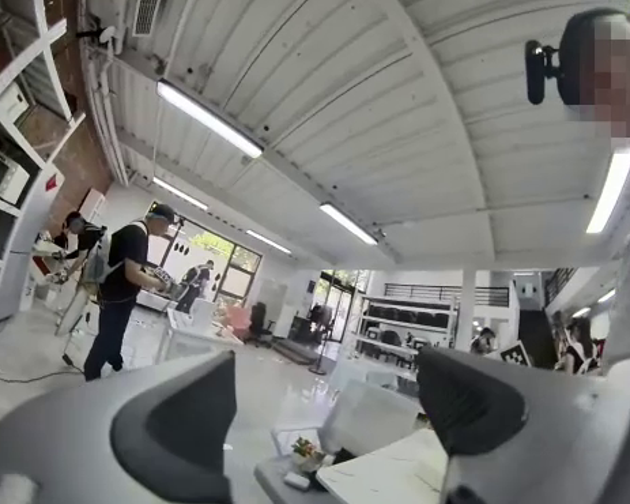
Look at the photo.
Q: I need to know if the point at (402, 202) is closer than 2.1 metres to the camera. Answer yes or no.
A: No
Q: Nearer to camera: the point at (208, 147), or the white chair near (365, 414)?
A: The white chair near (365, 414)
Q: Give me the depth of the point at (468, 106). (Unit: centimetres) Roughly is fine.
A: 114 centimetres
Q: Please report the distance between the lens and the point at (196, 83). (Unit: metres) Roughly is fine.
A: 1.63 metres
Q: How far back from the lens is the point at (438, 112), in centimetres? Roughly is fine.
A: 130 centimetres
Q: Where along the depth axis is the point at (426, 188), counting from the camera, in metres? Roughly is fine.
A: 2.19 metres
